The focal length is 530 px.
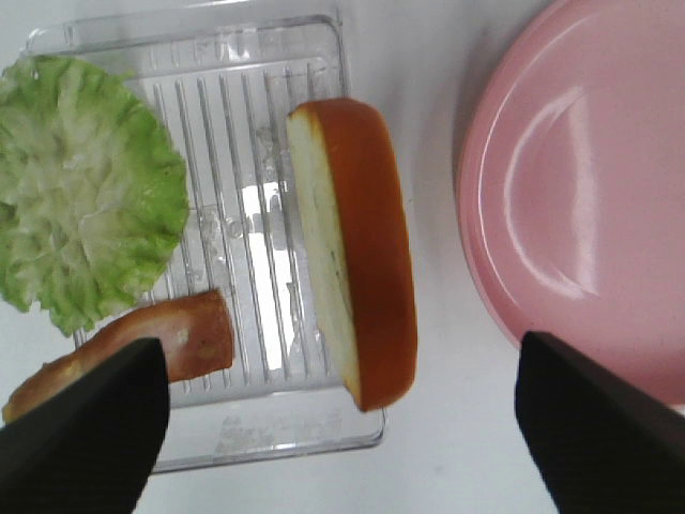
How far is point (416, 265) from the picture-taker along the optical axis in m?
0.282

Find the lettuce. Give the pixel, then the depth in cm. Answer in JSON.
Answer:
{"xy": [80, 236], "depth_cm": 23.6}

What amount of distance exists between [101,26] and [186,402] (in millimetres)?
191

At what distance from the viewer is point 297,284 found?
28.1 centimetres

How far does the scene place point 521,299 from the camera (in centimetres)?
27.7

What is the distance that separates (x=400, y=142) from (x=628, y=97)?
115 millimetres

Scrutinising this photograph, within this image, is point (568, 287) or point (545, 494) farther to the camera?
point (545, 494)

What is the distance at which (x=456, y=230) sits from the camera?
0.917 ft

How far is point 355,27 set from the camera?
26.4 centimetres

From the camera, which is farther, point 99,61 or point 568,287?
point 568,287

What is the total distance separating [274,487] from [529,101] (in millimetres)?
247

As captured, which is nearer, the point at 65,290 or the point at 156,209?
the point at 65,290

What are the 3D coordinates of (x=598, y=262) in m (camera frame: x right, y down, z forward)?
(0.135, 0.015, 0.277)

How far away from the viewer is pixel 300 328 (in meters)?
0.284

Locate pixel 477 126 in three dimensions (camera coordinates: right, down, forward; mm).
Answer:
(65, -50, 251)

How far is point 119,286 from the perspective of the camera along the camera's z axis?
25.5 centimetres

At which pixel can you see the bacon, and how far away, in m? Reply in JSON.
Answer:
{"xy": [172, 341], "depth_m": 0.280}

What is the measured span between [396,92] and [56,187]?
6.42 inches

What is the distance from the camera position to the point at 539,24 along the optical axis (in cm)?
24.0
